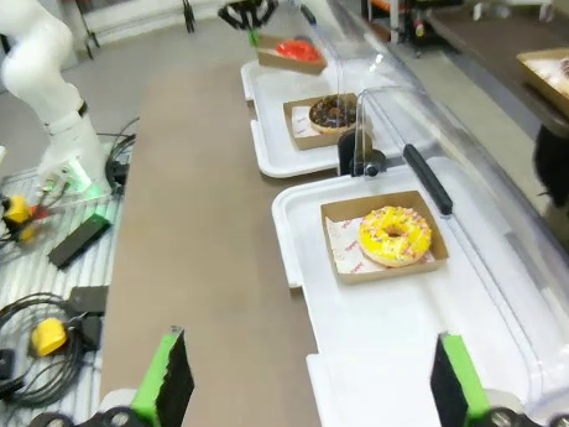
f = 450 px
> Is the distance from the camera to the spot at pixel <223, 53> greater than the distance to the yellow donut at <395, 235>?
yes
> please estimate depth for the spot at pixel <105, 150>
I need it in meters.
1.075m
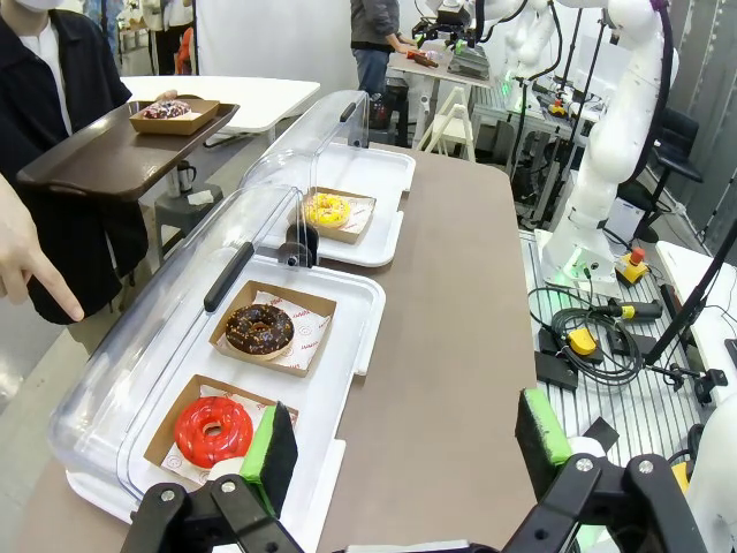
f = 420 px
> Is the distance from the camera to the spot at pixel <240, 95> greater than the distance to the red donut at <213, 429>?
yes
> please estimate depth for the spot at pixel <281, 44>
I need it in meters.
2.609m
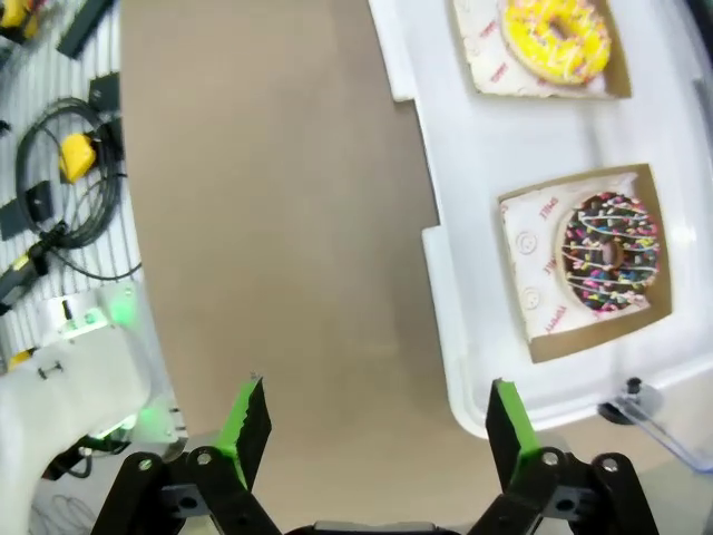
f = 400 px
> please estimate depth for the sprinkled donut at <609, 251>
I need it in meters.
0.268m
